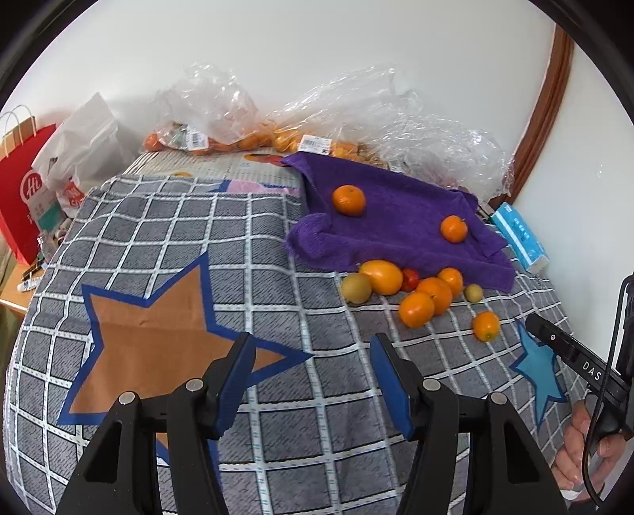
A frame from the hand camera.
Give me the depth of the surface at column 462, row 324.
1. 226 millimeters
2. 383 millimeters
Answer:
1. 226 millimeters
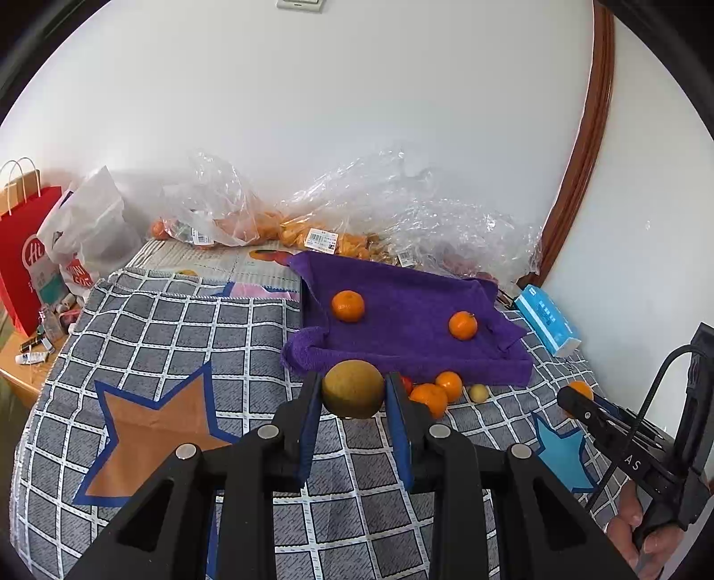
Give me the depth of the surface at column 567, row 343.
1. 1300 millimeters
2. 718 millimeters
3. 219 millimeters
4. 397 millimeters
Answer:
4. 397 millimeters
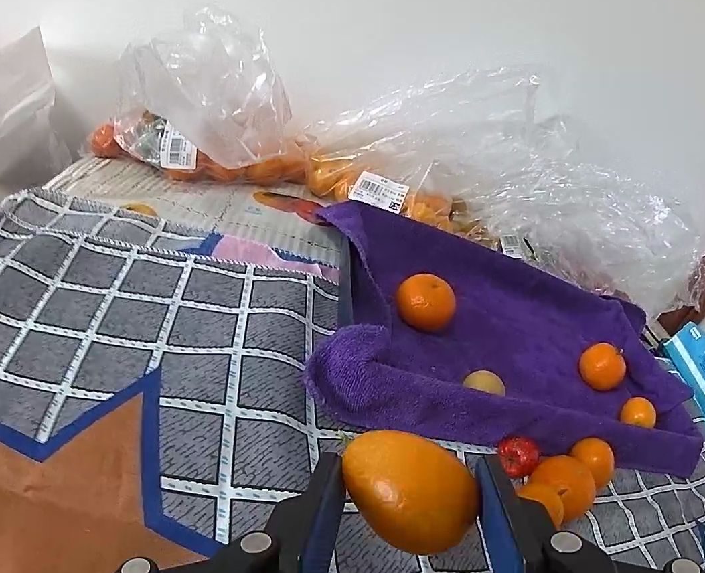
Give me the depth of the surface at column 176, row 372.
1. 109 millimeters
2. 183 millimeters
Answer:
2. 183 millimeters
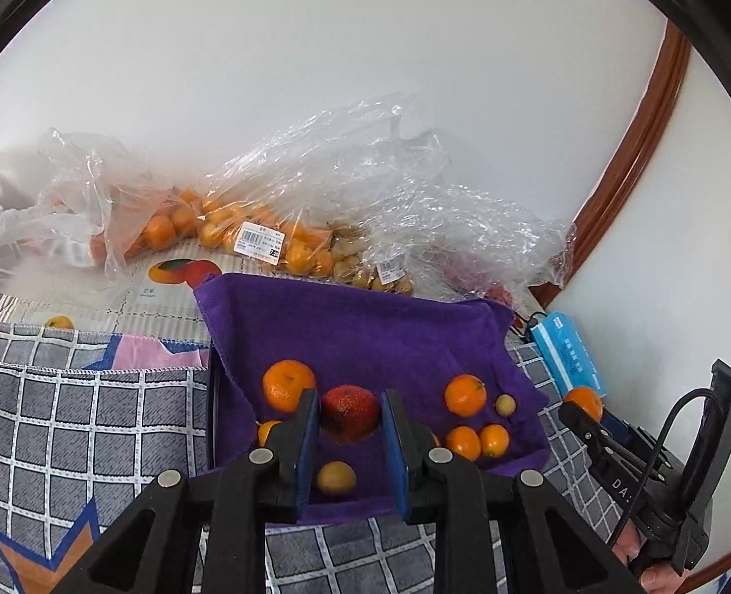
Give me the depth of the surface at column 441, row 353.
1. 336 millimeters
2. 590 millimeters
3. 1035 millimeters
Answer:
1. 336 millimeters
